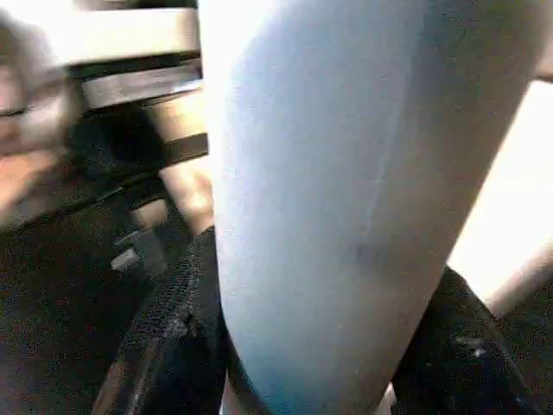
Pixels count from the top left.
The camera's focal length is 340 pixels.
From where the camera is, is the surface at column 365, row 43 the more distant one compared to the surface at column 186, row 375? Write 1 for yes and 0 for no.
0
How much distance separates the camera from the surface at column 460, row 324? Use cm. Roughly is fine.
6
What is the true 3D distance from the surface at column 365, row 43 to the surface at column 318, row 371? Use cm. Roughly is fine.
6
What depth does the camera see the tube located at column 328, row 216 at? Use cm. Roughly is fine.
5
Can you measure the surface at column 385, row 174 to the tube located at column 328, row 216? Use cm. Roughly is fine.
1
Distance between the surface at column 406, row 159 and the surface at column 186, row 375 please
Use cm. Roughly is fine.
5
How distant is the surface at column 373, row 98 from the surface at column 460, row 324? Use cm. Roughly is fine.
5
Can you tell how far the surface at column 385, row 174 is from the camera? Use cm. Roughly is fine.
5
